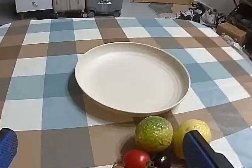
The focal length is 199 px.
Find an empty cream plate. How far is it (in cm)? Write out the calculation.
Pixel: (132, 78)
Edges: (76, 62), (185, 94)
Size in the image = √((185 - 76)² + (94 - 62)²) = 114 px
Real size ≈ 19.5 cm
Depth = focal length · real size / size in the image = 199 · 19.5 / 114 = 34.0 cm
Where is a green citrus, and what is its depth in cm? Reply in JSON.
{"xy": [153, 133], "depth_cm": 20.8}
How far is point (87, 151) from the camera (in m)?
0.235
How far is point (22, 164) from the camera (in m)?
0.213
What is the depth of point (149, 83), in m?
0.343
